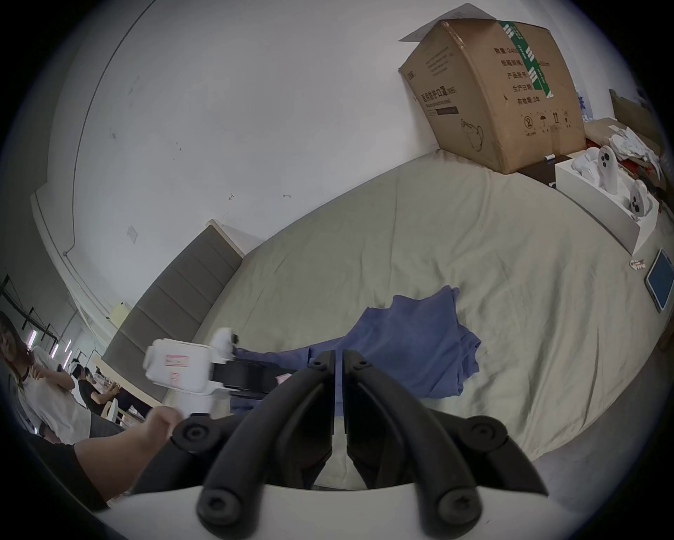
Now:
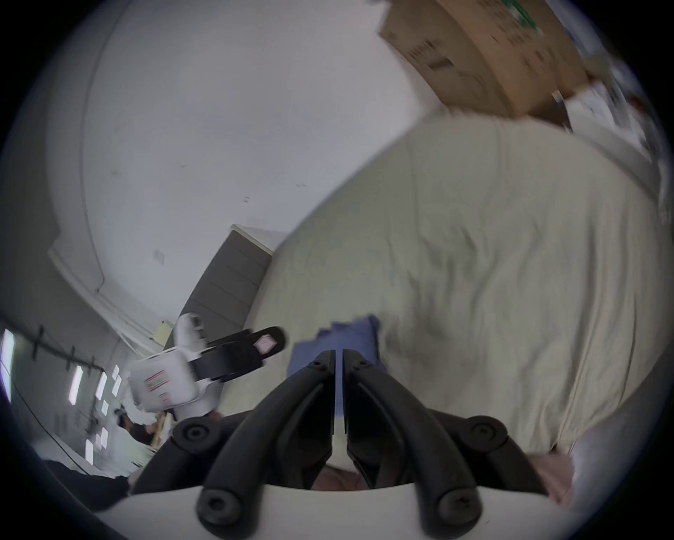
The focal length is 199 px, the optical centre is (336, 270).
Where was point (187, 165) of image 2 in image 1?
[184, 149]
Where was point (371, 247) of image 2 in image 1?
[343, 265]
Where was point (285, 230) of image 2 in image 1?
[262, 237]
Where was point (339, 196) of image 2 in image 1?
[321, 214]
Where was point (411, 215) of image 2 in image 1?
[386, 241]
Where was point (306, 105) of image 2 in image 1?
[311, 121]
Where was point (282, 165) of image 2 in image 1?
[274, 173]
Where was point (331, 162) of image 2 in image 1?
[320, 181]
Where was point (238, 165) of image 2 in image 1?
[232, 162]
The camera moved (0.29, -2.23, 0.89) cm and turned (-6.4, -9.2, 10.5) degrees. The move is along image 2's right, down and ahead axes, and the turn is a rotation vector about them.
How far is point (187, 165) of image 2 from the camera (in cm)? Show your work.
Match in image 1: (184, 149)
Lens distortion: too large to triangulate
Depth ≈ 98.6 cm
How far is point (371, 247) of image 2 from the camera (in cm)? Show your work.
Match in image 1: (343, 265)
Lens distortion: small
With the camera's turn undone = (343, 265) rotated by (6.4, 9.2, -10.5) degrees = (372, 238)
Disparity in y = 238 − 247 = -9 px, too small to triangulate
Depth ≈ 50.9 cm
